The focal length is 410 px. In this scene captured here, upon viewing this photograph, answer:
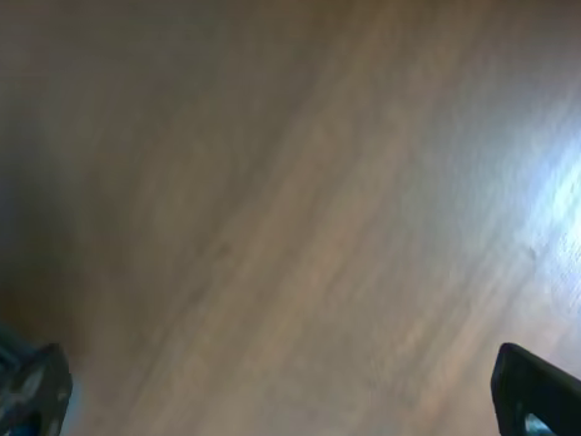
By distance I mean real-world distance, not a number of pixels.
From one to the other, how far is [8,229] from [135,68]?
22.1cm

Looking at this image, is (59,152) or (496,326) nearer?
(496,326)

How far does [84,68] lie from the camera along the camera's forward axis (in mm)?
396

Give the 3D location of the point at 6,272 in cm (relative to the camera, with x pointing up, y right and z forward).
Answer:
(-5.8, -30.4, 42.8)

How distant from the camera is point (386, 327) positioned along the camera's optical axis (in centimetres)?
36.4

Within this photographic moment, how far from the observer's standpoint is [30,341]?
1.404ft

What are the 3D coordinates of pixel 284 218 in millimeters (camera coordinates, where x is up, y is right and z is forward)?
(-1, -5, 373)

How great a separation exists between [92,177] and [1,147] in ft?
0.363

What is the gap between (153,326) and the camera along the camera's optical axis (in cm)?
40.3

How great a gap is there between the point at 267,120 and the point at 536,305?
0.281m

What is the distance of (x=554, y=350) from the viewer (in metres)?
0.342

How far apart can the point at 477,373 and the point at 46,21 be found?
528mm

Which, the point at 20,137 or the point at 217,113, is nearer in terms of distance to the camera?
the point at 217,113

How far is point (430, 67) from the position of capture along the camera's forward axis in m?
0.343

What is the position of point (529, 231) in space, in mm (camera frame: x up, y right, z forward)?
(-11, 199, 339)

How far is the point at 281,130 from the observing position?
14.48 inches

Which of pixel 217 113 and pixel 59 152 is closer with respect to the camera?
pixel 217 113

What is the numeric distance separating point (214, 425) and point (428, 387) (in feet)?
0.685

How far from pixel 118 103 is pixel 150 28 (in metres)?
0.078

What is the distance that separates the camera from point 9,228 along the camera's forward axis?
0.424 meters

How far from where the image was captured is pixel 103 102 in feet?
1.298
